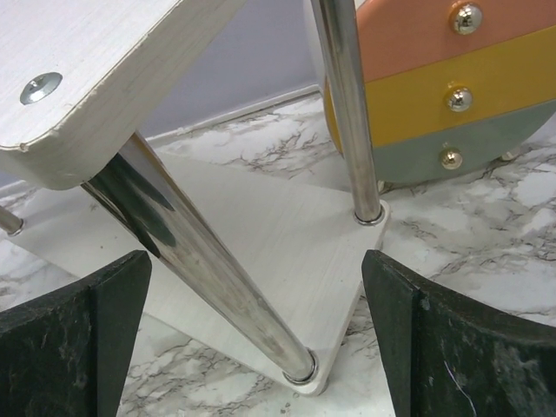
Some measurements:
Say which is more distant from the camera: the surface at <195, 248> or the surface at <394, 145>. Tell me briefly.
Probably the surface at <394, 145>.

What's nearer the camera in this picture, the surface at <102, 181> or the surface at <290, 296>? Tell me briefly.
The surface at <102, 181> sits closer.

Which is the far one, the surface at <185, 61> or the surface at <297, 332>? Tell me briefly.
My answer is the surface at <297, 332>.

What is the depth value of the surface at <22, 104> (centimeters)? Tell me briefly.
The surface at <22, 104> sits about 9 centimetres away.

